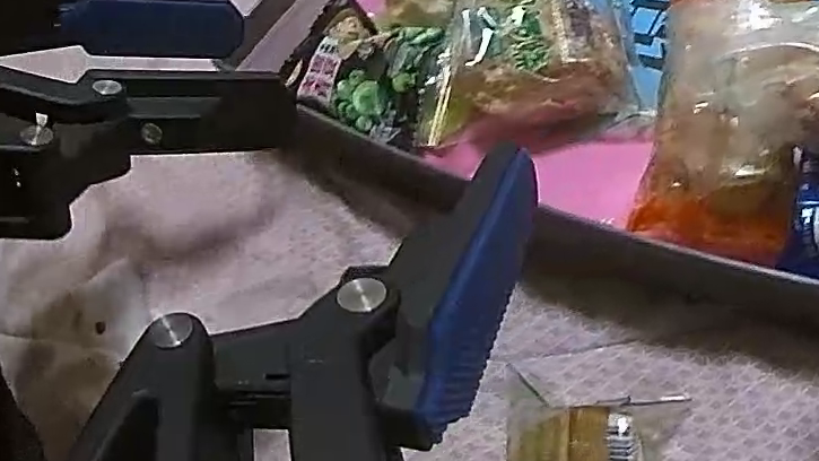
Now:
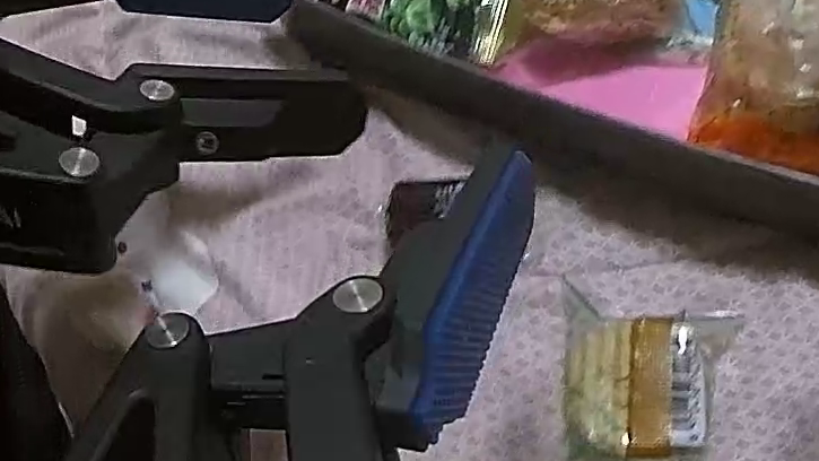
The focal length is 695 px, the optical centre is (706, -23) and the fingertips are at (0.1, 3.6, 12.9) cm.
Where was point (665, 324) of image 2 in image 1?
[604, 414]
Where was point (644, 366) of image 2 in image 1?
[582, 456]
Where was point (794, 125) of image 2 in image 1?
[735, 206]
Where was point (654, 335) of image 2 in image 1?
[592, 424]
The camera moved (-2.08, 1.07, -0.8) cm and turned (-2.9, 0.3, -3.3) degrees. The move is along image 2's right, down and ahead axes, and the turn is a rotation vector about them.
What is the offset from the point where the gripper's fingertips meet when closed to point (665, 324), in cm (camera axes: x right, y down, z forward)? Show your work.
Match in image 1: (604, 414)
Lens distortion: too large to triangulate
Depth by eye ≈ 15.1 cm
Right of the camera ≈ -1.0 cm
Down from the camera ≈ 8.3 cm
Offset = (right, down, depth) - fingertips = (-1.0, 8.3, 15.1) - (0.1, 3.6, 12.9) = (-1.1, 4.7, 2.2) cm
Is that point where the fingertips would close? no
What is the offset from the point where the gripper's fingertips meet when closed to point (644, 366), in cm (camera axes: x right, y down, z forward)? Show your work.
Match in image 1: (582, 456)
Lens distortion: too large to triangulate
Depth by eye ≈ 14.3 cm
Right of the camera ≈ -1.4 cm
Down from the camera ≈ 9.0 cm
Offset = (right, down, depth) - fingertips = (-1.4, 9.0, 14.3) - (0.1, 3.6, 12.9) = (-1.5, 5.4, 1.4) cm
Is that point where the fingertips would close? no
